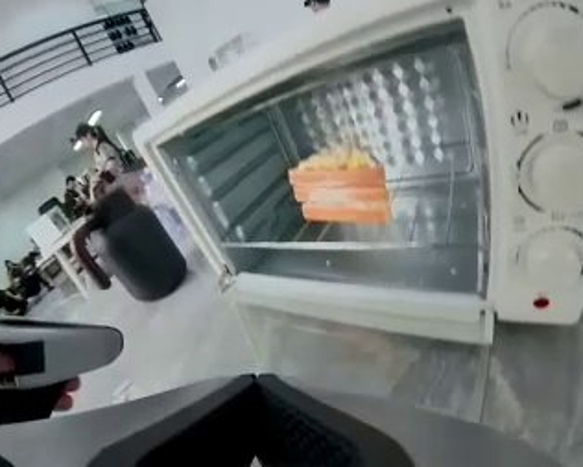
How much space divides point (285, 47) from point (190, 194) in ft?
0.750

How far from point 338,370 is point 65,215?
3088 millimetres

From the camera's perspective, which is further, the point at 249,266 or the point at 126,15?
the point at 126,15

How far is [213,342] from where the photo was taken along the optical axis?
350 millimetres

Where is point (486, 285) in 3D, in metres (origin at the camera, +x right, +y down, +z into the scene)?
(0.176, 0.046, 0.224)

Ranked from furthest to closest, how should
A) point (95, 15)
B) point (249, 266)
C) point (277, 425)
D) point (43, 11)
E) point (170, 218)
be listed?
point (95, 15), point (43, 11), point (170, 218), point (249, 266), point (277, 425)

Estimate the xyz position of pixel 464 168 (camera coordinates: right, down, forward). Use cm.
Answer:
(25.7, -9.5, 37.7)

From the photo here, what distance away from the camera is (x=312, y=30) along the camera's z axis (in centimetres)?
14.7

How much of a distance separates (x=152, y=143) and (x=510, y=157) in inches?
13.18

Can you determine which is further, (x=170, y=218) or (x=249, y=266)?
(x=170, y=218)

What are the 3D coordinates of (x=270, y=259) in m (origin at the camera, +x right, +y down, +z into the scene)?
(-0.032, 0.040, 0.423)

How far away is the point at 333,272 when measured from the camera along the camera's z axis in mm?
352

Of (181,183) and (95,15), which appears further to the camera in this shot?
(95,15)

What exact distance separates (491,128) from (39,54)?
5423mm

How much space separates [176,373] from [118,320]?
0.921 ft

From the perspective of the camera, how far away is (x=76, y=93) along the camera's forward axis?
3273mm

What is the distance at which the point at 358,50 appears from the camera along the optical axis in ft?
0.514

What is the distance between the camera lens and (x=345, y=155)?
264mm

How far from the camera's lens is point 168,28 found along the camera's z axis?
3855mm

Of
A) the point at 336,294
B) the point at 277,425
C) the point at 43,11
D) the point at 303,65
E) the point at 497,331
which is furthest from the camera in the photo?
the point at 43,11

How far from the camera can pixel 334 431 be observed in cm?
6.7

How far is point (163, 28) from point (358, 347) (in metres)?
5.667

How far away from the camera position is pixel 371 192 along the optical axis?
25.3 centimetres
